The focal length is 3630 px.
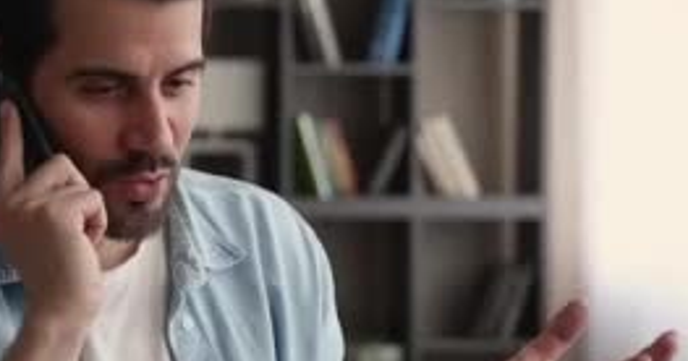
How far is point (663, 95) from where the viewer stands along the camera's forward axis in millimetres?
8847

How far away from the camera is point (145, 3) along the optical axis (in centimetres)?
308

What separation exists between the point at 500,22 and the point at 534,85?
0.31 m

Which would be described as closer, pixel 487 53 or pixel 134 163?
pixel 134 163

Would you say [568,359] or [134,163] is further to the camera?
[568,359]

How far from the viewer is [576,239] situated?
9.72m

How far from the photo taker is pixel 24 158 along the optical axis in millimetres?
3175

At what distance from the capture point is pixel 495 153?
1011 cm

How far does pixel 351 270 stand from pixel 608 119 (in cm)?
103

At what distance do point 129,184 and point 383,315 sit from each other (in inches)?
274

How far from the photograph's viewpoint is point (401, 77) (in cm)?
978

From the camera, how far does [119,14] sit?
10.1ft

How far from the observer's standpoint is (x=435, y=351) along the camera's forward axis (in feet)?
32.5

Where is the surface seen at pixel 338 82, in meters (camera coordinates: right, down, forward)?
(-0.01, -0.27, 9.89)

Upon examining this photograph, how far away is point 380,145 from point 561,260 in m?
0.58

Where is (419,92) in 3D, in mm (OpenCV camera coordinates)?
(202, -234, 9688)

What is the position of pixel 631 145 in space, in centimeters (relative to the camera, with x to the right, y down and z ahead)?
(72, -9, 909)

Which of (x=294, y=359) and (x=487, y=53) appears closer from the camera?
(x=294, y=359)

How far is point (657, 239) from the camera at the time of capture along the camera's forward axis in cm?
890

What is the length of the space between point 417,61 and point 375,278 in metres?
0.72

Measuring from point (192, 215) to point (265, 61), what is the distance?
628 centimetres
